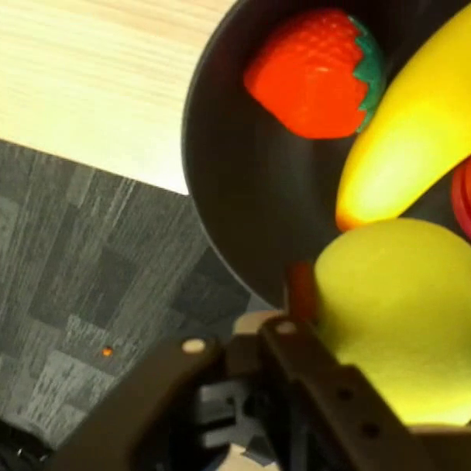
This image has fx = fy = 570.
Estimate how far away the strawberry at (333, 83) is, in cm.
19.3
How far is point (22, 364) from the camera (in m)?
1.820
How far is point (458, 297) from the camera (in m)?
0.139
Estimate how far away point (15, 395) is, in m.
1.948
